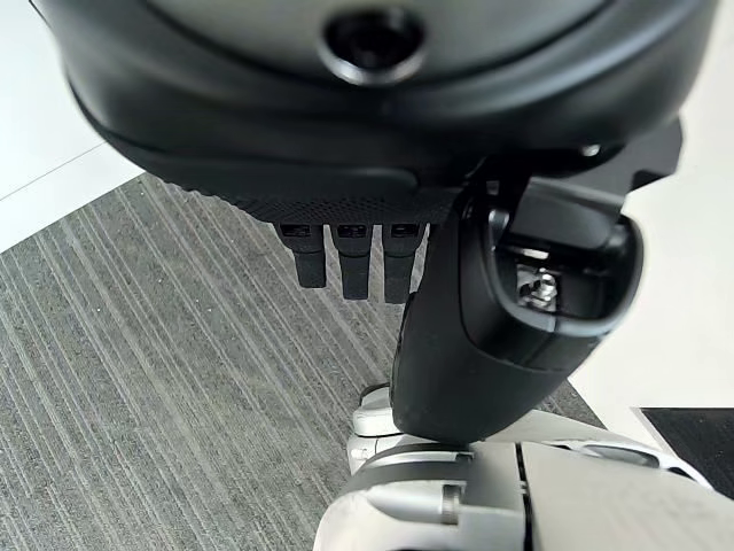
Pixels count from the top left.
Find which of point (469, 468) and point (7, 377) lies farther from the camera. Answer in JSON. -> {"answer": "point (7, 377)"}
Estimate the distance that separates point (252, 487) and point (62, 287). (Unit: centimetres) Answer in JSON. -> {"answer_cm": 47.4}
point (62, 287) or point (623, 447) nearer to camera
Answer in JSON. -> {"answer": "point (623, 447)"}
